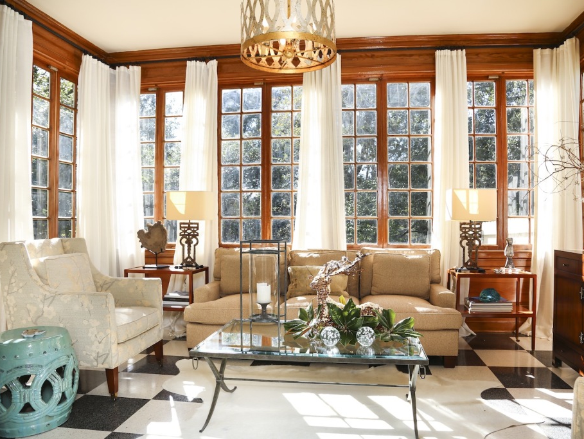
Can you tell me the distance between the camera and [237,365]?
3535mm

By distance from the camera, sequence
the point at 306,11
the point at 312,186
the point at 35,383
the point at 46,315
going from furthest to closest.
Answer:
the point at 312,186 → the point at 306,11 → the point at 46,315 → the point at 35,383

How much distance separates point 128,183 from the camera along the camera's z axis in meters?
5.13

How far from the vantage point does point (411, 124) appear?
4.84m

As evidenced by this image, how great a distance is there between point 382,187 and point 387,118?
762 mm

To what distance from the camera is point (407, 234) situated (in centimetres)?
480

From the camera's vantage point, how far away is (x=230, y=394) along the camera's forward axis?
9.70 ft

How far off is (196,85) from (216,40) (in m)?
0.52

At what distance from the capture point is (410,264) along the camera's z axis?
4.10 meters

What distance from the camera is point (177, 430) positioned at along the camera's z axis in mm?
2488

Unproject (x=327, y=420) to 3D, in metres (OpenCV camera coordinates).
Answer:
(0.21, 1.16, 2.58)

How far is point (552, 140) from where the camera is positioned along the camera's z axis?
14.4 feet

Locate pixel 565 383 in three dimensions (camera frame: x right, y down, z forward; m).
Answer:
(1.93, 1.16, 3.10)

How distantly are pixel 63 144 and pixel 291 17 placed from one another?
11.7 ft

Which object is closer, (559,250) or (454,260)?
(559,250)

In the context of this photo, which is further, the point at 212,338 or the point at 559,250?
the point at 559,250

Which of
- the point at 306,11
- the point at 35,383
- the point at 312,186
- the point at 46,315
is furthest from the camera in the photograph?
the point at 312,186

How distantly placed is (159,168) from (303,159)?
5.75 ft

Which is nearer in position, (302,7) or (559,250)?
(559,250)

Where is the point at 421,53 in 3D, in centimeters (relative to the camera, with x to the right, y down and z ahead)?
(137, -176, 471)

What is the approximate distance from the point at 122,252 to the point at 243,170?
1.64 meters

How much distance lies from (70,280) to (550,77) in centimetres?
476

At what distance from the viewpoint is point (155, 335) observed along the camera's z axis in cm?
348
